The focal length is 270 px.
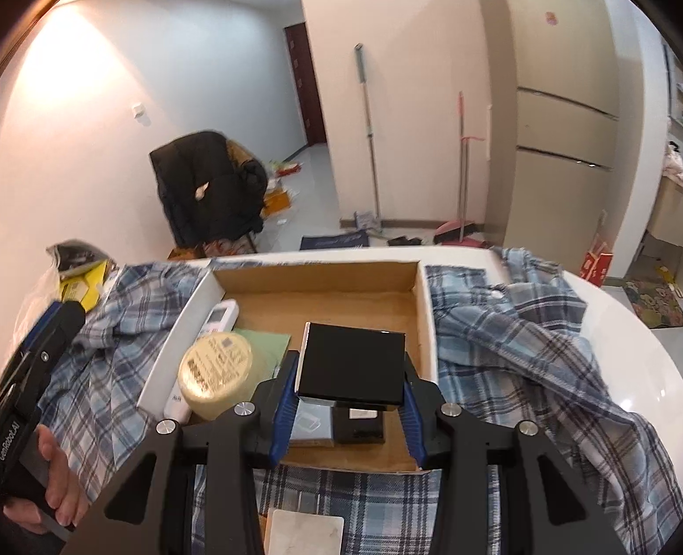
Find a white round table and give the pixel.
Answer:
(631, 346)

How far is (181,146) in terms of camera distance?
1.119 m

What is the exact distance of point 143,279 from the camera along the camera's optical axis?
12.92 inches

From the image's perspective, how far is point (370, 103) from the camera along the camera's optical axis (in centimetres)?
125.2

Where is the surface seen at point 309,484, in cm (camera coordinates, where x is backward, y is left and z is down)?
(-15.1, 2.4, 14.9)

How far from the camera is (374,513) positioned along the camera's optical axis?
0.129 metres

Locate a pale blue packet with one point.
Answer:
(310, 423)

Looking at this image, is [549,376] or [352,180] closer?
[549,376]

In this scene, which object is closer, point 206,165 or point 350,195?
point 206,165

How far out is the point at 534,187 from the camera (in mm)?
874

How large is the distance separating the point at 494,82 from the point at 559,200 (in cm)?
65.1

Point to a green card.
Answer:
(260, 344)

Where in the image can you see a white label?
(362, 414)

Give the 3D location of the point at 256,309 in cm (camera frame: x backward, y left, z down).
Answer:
(-28.8, 9.4, 3.5)

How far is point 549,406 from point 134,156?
2194 mm

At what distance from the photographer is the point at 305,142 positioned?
397.0 centimetres

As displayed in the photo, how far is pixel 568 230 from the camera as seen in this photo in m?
0.925

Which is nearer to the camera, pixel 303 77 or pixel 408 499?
pixel 408 499

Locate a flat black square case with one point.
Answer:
(352,364)

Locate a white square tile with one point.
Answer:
[304, 538]

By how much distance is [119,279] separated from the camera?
1.185 ft

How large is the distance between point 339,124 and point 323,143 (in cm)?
288.5

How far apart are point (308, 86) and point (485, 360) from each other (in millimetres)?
4381
